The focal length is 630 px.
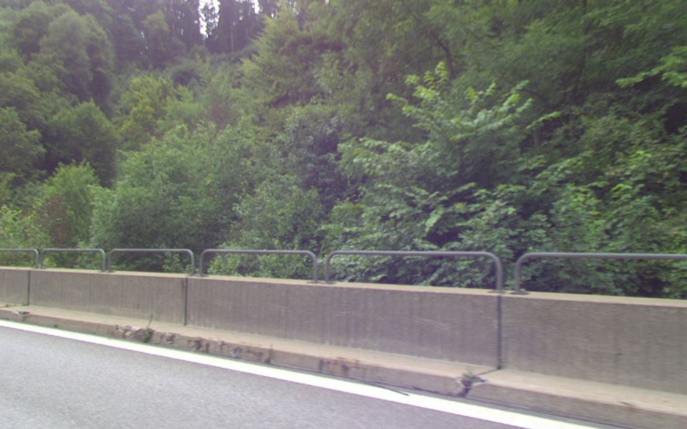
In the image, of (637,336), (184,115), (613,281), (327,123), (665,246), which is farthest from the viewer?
(184,115)

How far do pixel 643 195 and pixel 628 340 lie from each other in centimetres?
806

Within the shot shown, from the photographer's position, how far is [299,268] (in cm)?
1666

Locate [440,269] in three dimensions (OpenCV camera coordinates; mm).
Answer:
(1830, 1015, 11874)

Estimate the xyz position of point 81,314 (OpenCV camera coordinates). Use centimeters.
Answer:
(-465, 173, 1096)

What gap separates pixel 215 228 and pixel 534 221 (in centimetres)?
2042

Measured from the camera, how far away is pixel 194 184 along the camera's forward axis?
33144mm

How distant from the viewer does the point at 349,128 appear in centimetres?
1998

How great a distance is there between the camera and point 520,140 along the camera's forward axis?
45.3 feet

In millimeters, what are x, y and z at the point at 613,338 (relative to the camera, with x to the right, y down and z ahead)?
(2300, 1031, 5405)

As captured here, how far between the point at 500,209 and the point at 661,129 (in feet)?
12.8

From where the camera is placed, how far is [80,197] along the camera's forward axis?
42651mm

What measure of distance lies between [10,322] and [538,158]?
34.3 ft

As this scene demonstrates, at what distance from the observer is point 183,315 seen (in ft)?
30.0

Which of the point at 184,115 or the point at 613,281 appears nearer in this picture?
the point at 613,281

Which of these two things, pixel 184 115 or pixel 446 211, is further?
pixel 184 115

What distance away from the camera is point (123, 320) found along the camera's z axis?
10.1 meters

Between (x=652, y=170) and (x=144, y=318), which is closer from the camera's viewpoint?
(x=144, y=318)

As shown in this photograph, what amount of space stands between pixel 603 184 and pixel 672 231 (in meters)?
2.20

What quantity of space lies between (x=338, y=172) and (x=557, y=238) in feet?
32.2

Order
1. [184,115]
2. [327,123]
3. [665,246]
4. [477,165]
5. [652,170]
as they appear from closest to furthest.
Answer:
[665,246] → [652,170] → [477,165] → [327,123] → [184,115]

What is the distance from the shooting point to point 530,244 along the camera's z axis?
12.2m

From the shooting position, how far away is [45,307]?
461 inches
